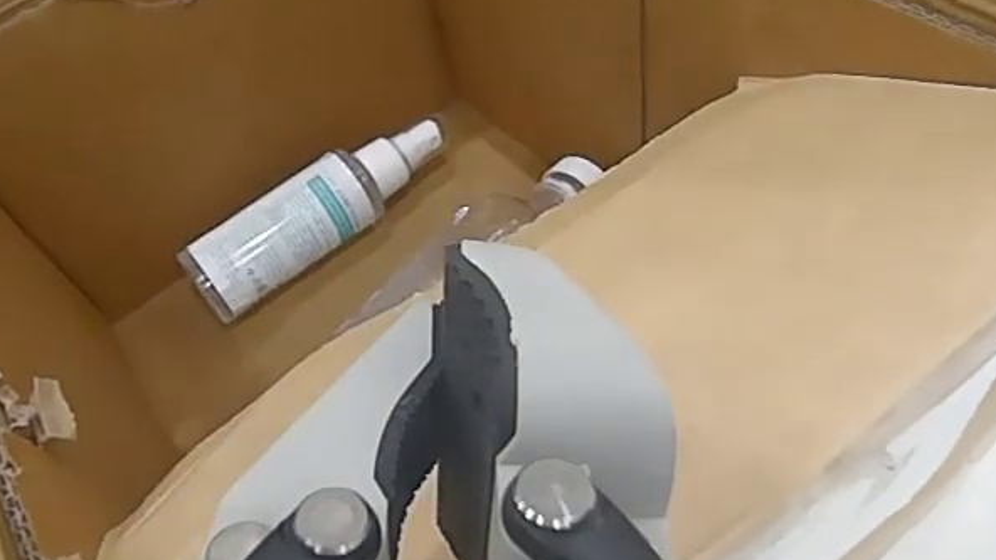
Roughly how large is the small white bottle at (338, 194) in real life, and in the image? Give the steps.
Actual span ≈ 13.7 cm
Edge pixels: (200, 290), (439, 126)
Apparent span = √((439 - 200)² + (290 - 126)²) = 290 px
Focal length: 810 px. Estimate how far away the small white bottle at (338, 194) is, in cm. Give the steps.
Depth = focal length × actual span / apparent span = 810 × 13.7 / 290 = 38.3 cm
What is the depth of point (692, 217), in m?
0.198
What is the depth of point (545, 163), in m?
0.399
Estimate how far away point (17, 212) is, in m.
0.342
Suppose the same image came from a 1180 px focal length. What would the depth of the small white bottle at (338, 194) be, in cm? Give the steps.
Depth = focal length × actual span / apparent span = 1180 × 13.7 / 290 = 55.7 cm
